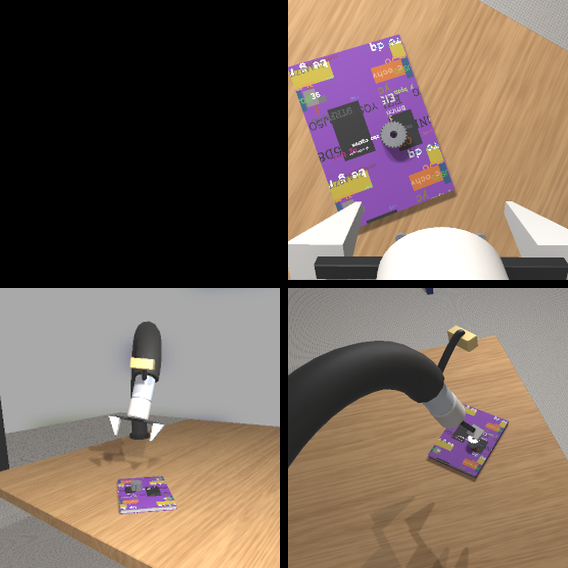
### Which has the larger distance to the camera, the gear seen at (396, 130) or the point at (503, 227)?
the point at (503, 227)

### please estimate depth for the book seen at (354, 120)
approx. 27.7 centimetres

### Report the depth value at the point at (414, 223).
approx. 29.3 centimetres

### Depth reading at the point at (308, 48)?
approx. 28.0 centimetres

